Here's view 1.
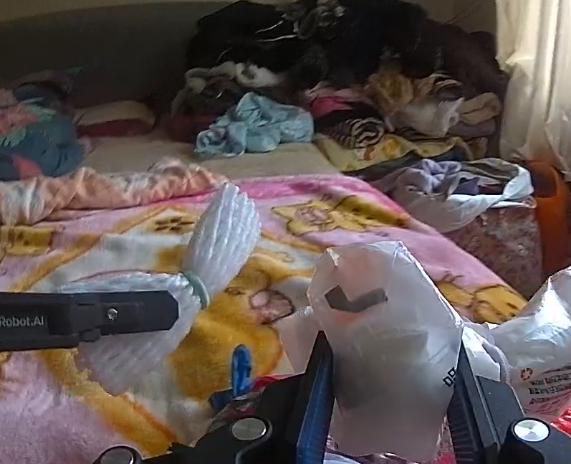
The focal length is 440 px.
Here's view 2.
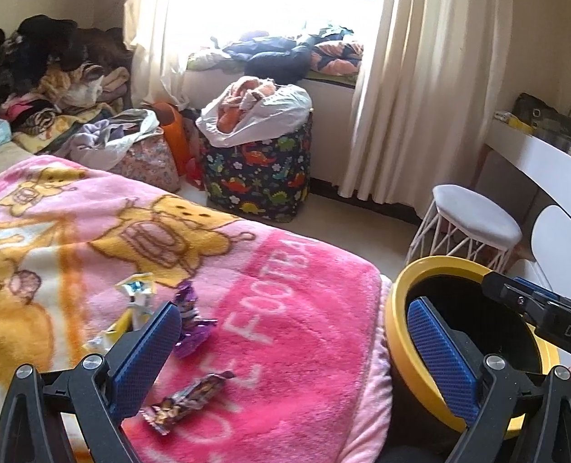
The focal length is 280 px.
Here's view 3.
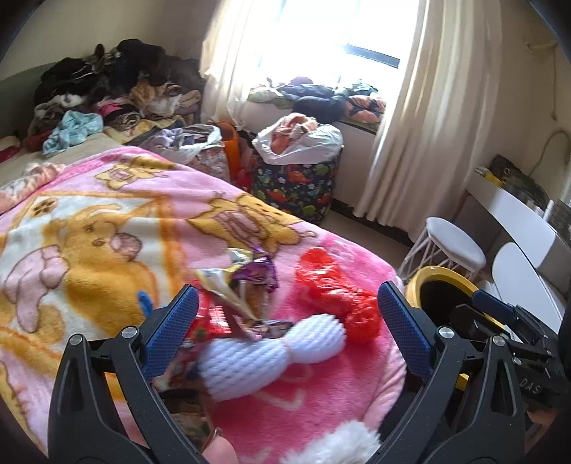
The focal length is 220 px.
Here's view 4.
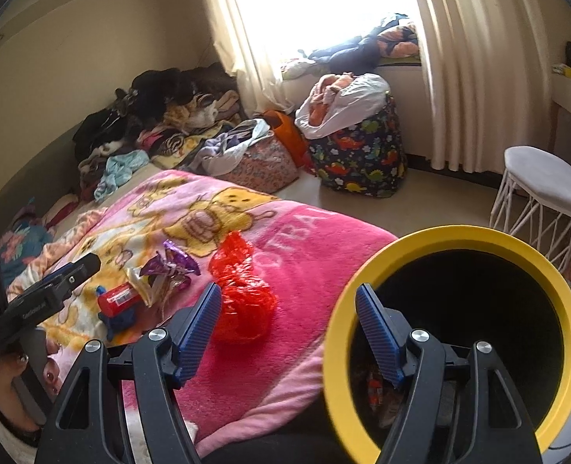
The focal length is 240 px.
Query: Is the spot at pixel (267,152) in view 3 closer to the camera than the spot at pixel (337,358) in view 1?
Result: no
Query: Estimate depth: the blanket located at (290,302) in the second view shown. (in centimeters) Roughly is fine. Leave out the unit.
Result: 30
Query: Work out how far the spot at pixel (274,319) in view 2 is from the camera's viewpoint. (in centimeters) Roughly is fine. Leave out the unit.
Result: 27
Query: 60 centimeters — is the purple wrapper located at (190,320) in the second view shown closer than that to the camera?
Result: yes
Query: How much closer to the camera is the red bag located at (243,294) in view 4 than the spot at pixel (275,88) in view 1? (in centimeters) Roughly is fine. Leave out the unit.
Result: 151
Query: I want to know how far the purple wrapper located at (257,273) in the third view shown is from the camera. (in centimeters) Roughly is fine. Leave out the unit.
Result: 24
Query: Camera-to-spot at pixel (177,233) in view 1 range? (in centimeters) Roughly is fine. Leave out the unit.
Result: 68
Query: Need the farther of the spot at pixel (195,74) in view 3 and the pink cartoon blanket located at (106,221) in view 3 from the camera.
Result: spot at pixel (195,74) in view 3
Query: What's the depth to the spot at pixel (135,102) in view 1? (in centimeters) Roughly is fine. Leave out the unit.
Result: 205
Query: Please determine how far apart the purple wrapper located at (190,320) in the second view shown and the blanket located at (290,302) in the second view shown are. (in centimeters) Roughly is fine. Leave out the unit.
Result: 11
